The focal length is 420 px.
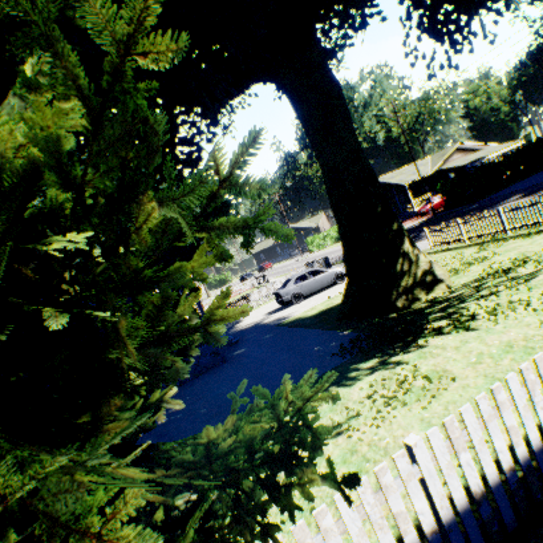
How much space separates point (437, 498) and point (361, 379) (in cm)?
613

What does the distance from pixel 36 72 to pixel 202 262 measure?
1.88 m

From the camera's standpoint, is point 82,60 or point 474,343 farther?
point 474,343

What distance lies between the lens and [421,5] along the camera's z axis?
15.4 metres

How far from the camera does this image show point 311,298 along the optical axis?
25781 millimetres

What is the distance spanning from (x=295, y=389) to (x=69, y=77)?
192 centimetres

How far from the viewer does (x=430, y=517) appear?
387cm

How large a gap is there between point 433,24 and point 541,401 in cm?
1531

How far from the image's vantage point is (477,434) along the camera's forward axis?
4.14 m

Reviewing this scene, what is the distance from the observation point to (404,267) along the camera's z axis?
14576 millimetres

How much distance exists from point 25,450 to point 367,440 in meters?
6.21

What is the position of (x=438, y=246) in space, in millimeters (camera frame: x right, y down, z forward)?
(9401, -1345, 23798)

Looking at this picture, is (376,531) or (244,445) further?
(376,531)

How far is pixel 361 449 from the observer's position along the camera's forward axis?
7.00 meters

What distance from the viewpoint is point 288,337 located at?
58.0ft

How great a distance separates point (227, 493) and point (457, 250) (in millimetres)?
20191

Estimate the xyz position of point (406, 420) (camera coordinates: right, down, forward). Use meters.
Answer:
(2.39, 2.64, 7.30)

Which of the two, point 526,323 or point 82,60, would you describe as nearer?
point 82,60

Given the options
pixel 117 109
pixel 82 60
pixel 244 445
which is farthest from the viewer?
pixel 82 60

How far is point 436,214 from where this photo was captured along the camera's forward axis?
4630 centimetres

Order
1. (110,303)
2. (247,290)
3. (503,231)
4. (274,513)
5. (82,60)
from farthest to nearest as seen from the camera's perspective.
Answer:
(247,290) > (503,231) > (274,513) > (82,60) > (110,303)

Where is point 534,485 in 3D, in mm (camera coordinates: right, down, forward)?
(2783, 2271, 4324)

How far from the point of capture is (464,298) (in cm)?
1283
